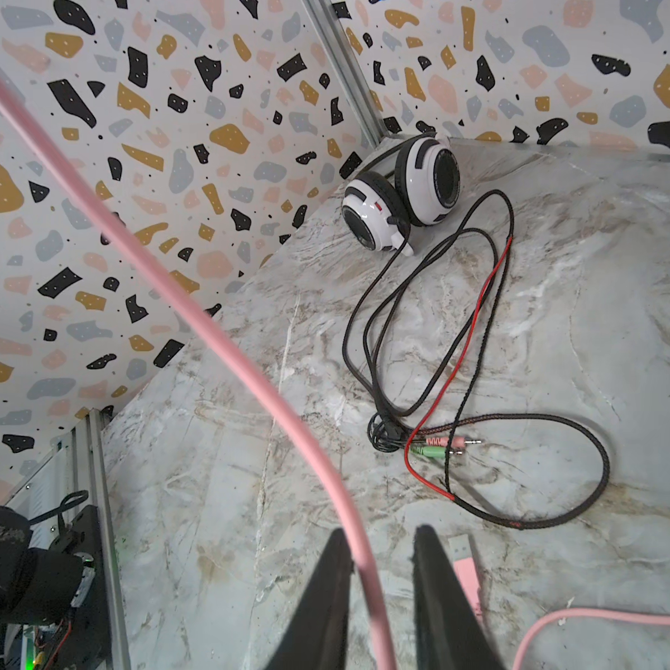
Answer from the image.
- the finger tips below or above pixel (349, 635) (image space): Above.
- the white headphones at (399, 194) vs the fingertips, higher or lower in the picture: Higher.
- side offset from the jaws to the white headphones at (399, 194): Right: 1 inch.
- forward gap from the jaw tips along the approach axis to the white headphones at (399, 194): 17 inches.
